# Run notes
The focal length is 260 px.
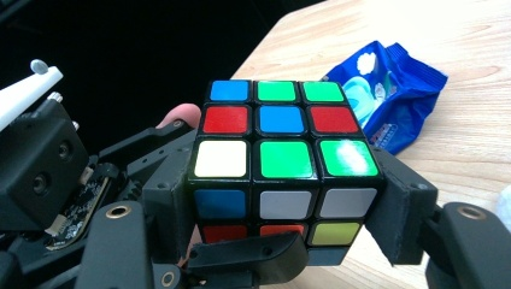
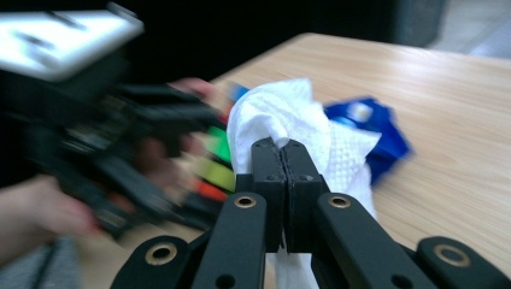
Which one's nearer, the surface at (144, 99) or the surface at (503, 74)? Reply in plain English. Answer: The surface at (144, 99) is in front.
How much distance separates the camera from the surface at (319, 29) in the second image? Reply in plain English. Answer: The depth is 139.5 cm.
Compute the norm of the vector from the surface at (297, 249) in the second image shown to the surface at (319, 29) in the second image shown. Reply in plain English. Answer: ~150.5 cm
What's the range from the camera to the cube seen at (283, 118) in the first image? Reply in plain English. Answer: 8.3 cm.
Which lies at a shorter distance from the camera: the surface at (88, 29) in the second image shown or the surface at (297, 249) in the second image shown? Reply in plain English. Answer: The surface at (297, 249) in the second image shown is closer to the camera.
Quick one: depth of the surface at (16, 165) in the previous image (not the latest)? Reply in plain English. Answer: Looks like 9.1 cm.
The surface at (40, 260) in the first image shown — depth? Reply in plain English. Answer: Its depth is about 10.4 cm.
